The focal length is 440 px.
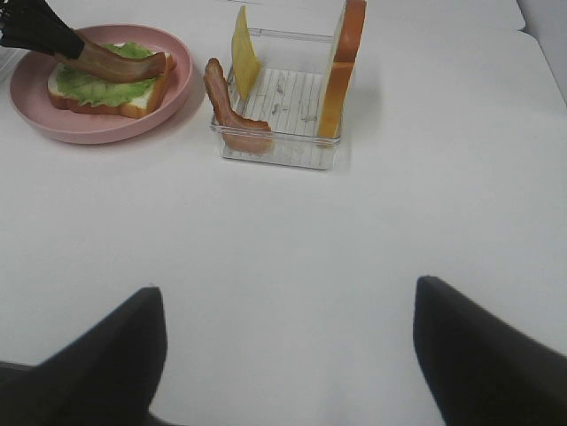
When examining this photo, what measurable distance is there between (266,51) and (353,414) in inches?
16.77

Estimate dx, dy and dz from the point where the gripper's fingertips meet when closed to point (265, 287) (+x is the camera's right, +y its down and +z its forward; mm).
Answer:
(-16, 46, 259)

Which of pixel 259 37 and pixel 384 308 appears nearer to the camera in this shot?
pixel 384 308

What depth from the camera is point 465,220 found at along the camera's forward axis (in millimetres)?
430

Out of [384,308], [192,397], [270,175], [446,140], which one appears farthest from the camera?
[446,140]

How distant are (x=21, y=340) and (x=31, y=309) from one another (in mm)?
26

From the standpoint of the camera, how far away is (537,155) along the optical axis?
1.600 feet

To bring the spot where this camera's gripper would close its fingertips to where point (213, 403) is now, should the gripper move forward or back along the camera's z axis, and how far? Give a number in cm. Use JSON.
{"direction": "forward", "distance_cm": 20.0}

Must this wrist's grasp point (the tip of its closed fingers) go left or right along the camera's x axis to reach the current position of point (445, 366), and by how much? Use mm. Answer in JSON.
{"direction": "right", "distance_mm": 37}

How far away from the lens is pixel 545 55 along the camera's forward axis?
0.610m

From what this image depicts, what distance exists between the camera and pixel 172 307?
365 millimetres

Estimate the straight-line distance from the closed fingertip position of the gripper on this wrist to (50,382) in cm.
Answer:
6.0

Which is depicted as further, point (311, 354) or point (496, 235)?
point (496, 235)

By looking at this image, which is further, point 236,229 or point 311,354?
point 236,229

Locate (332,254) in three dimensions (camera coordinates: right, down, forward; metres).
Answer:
(0.044, 0.052, 0.401)

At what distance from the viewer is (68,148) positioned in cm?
47.4

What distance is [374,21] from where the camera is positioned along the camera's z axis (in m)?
0.652

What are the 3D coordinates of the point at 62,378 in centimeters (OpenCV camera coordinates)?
(-3.7, 3.1, 7.5)

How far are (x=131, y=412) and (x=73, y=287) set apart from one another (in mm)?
315

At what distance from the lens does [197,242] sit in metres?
0.405

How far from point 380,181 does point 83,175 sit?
0.303 m

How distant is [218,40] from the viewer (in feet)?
2.011

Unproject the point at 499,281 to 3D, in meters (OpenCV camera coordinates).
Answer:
(0.187, 0.074, 0.389)

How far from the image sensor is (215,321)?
35.8cm

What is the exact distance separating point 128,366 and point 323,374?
268mm

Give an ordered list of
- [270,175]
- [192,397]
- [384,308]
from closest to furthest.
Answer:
[192,397] < [384,308] < [270,175]

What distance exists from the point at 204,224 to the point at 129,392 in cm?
32.7
